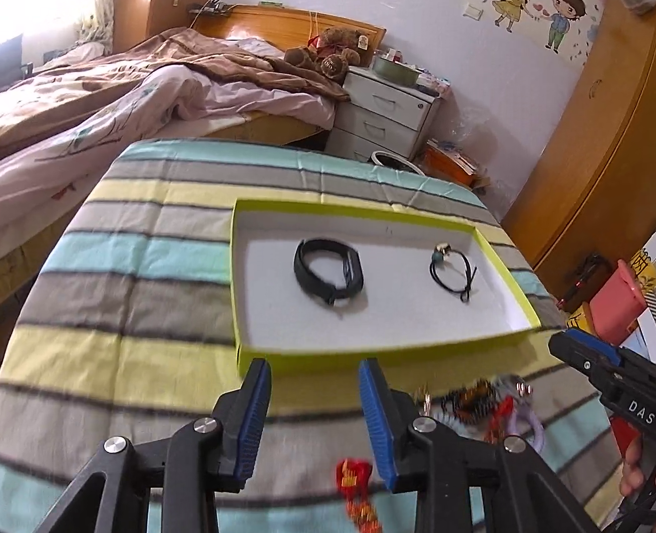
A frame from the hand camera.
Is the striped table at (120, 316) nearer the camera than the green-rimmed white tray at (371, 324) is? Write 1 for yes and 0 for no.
1
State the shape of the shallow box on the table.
Rectangular
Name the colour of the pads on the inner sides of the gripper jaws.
The pads are blue.
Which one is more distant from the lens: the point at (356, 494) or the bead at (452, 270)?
the bead
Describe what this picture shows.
Two robot gripper jaws face a cloth-covered table holding a shallow box with two wrist bands in it, in a bedroom with a bed and a teddy bear.
